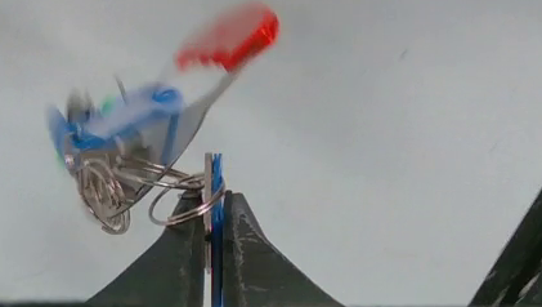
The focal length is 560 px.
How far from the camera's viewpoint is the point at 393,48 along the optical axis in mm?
415

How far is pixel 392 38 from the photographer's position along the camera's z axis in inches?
16.33

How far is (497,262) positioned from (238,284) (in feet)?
1.262

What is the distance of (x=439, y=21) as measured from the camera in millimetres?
409

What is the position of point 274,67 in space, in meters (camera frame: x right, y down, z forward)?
(0.002, -0.066, 0.428)

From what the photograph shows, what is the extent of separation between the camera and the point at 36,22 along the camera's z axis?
0.451 metres

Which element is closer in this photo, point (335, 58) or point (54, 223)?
point (335, 58)

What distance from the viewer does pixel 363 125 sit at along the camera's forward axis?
0.424 meters

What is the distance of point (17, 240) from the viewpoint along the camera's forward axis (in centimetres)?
47.4

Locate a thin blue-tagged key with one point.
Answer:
(214, 169)

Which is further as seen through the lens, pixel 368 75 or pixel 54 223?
pixel 54 223

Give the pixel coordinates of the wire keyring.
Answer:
(168, 183)

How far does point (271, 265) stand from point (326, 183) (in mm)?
342

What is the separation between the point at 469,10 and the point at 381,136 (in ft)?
0.356

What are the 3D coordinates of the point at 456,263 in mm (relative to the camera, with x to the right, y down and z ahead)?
(136, 81, 428)

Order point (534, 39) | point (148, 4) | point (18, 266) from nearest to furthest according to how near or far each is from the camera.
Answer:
point (534, 39), point (148, 4), point (18, 266)

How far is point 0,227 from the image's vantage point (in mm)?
475

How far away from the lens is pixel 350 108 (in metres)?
0.424

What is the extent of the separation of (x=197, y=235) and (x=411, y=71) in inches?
13.36
